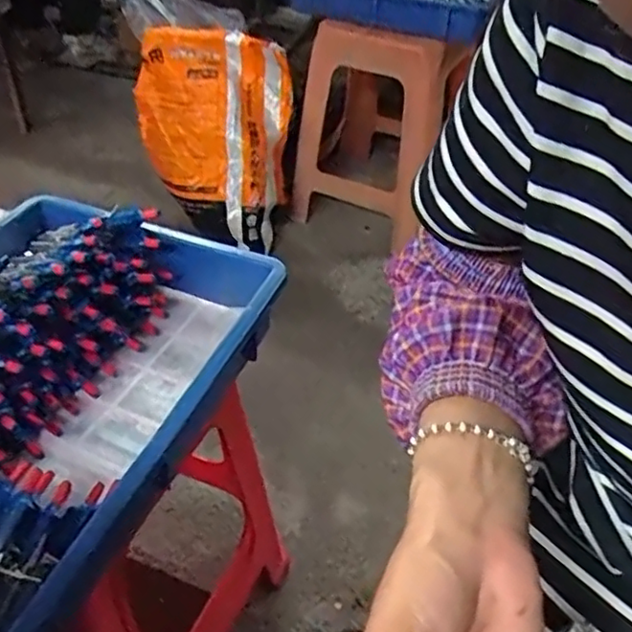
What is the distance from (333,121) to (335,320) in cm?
49.2

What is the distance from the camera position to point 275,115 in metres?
1.374

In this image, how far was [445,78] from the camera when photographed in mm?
1253

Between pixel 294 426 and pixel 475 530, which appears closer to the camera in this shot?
pixel 475 530

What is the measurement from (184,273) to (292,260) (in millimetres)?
868

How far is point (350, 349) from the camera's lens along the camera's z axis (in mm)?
1299

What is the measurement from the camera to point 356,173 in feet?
5.439

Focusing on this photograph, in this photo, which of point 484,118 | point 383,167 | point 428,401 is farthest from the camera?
point 383,167

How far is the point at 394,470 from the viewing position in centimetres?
105.0

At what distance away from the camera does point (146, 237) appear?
594 millimetres

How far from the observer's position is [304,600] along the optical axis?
913 millimetres

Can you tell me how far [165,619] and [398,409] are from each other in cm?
65.8

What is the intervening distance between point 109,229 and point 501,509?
423 mm

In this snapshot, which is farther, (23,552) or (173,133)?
(173,133)

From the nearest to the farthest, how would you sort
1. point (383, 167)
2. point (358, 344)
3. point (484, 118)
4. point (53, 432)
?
point (484, 118) → point (53, 432) → point (358, 344) → point (383, 167)

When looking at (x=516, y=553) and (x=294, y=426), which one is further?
(x=294, y=426)

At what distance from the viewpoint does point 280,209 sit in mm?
1453

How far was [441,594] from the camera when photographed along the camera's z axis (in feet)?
0.791

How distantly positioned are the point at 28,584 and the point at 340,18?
1203 millimetres

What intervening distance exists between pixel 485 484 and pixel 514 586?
44 millimetres

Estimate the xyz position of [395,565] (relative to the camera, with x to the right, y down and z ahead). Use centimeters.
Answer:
(3.2, 9.8, 25.6)

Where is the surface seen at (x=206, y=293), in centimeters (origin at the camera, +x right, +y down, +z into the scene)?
(-10.3, -2.1, 60.8)

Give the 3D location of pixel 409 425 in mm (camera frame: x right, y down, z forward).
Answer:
(57, 67, 393)
